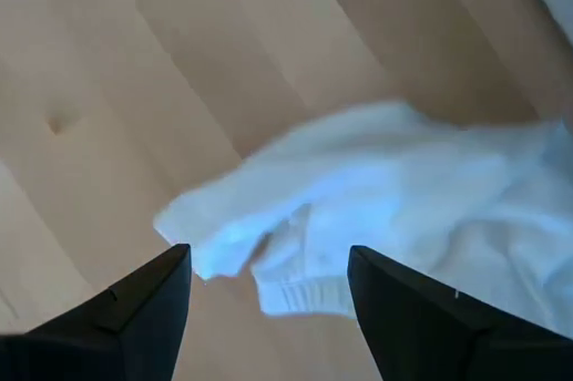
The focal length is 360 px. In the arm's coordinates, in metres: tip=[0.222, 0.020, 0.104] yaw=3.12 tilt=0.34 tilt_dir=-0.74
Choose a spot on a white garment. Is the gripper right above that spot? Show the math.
White garment: pixel (464, 201)
Spot straight below the gripper: (304, 206)
Error right in the image ~ 0.087 m
Error up in the image ~ 0.006 m
Image right, in the arm's axes = (cos(yaw), sin(yaw)) = (cos(3.12), sin(3.12)) = (-1.000, 0.022)
Image up, in the arm's axes = (-sin(yaw), cos(yaw)) = (-0.022, -1.000)
Move = error right * image right + error up * image up = 0.087 * (-1.000, 0.022) + 0.006 * (-0.022, -1.000) = (-0.087, -0.004) m
New position = tip + move = (0.222, 0.020) + (-0.087, -0.004) = (0.135, 0.016) m
Length of the move = sqrt((-0.087)**2 + (-0.004)**2) = 0.087 m
Lined up (within 0.02 m)? 0.087 >= 0.02, so no
